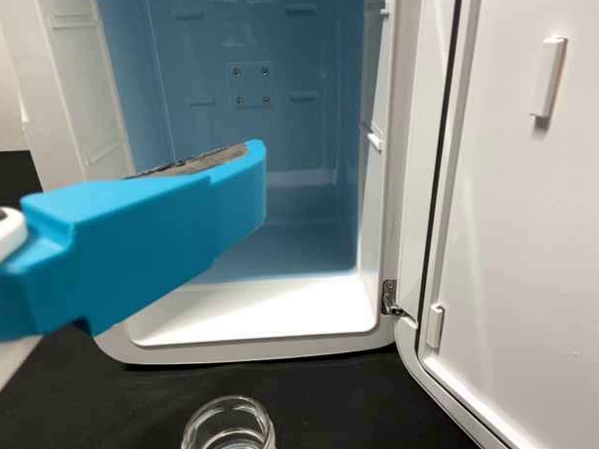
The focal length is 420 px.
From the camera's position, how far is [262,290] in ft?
1.385

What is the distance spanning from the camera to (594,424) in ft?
0.724

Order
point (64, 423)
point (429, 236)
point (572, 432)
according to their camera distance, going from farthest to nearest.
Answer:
point (64, 423)
point (429, 236)
point (572, 432)

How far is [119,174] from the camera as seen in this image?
1.148ft

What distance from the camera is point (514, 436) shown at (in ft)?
0.880

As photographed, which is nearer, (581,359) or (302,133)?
(581,359)

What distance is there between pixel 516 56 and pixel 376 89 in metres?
0.112

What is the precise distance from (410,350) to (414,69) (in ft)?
0.690

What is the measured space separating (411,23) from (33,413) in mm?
402

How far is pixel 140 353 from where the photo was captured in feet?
1.204

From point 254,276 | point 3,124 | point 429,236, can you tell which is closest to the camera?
point 429,236

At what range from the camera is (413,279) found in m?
0.317

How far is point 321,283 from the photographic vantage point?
42.8cm

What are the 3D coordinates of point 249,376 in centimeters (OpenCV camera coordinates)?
(-4.3, 13.0, 36.6)

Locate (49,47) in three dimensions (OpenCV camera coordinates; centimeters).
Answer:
(-15.3, -10.9, 26.2)

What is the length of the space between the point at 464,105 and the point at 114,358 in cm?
35.5

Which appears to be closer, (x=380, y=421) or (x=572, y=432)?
(x=572, y=432)

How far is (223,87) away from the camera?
1.491 feet

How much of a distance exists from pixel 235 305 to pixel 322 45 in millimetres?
279

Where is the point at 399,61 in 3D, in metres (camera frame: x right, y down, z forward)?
(0.064, -0.104, 0.274)

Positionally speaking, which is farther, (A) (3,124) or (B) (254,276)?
(A) (3,124)

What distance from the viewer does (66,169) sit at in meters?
0.295

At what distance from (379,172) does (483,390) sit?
0.548 ft
